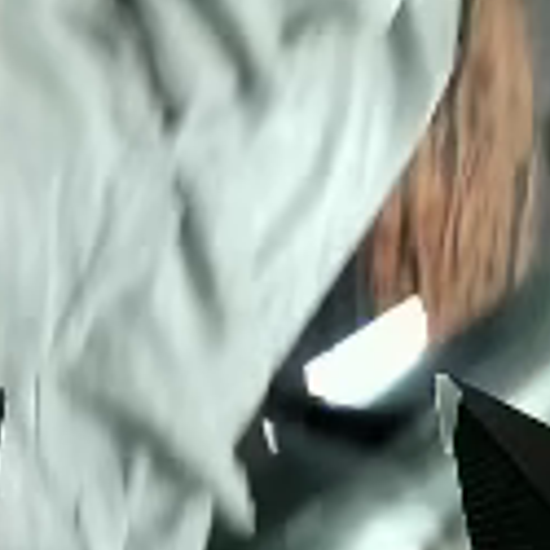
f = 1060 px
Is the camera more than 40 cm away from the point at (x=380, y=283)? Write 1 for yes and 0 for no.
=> 1
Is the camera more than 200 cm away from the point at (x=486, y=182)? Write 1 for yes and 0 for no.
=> 0
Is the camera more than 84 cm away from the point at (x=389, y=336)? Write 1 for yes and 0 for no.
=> 0
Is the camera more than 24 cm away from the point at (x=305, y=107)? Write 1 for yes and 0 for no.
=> 1
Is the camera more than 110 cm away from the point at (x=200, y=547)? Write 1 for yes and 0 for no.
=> 0
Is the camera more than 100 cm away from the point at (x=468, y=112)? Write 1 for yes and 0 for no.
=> 0
